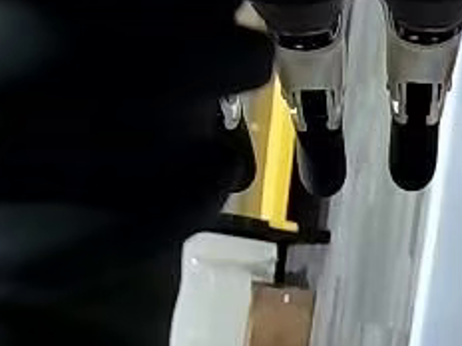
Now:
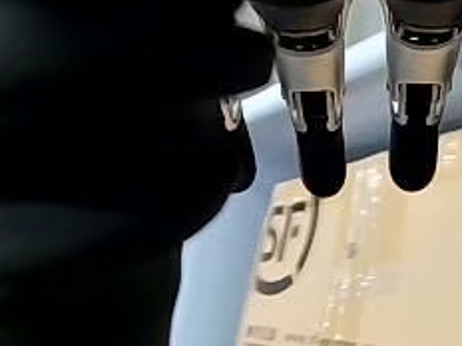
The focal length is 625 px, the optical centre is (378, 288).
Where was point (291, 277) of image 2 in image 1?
out of view
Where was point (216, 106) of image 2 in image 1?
on the gripper
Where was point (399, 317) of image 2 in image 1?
out of view
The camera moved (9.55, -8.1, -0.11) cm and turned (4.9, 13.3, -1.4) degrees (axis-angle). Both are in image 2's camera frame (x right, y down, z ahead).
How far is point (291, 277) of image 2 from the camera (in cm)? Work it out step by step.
In image 1: out of view, so can't triangulate
Depth ≈ 38.5 cm
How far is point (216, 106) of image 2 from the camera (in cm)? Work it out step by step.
In image 1: it moves with the camera, so can't triangulate
Depth ≈ 6.0 cm
